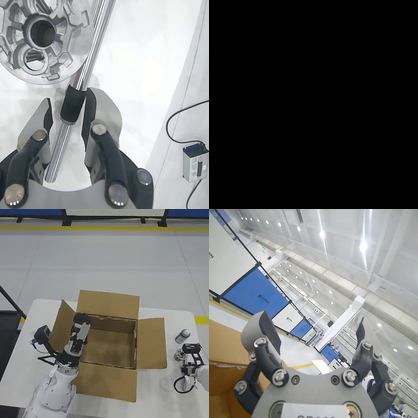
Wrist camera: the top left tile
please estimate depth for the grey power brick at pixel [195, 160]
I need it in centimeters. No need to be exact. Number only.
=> 98
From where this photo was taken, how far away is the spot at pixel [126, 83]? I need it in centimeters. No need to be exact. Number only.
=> 16
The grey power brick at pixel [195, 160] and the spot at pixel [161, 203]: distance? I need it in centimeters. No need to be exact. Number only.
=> 45
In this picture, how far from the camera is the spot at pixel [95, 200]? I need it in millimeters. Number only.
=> 65
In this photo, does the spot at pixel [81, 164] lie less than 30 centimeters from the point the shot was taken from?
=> Yes
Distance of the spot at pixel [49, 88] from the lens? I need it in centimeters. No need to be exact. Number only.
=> 14
